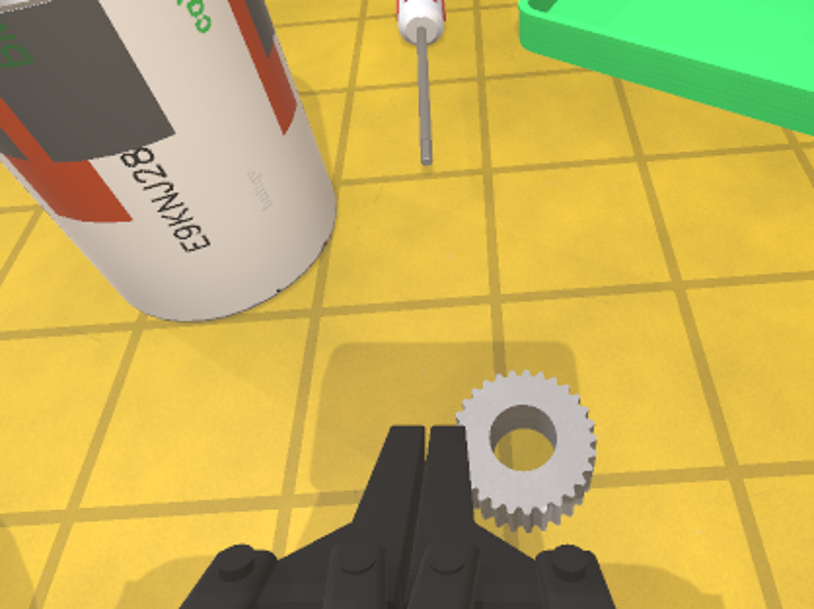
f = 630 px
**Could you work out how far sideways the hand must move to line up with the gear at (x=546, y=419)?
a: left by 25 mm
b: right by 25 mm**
b

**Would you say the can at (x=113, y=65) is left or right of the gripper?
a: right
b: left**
b

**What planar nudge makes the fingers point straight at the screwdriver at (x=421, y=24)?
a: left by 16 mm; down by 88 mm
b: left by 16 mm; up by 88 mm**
b

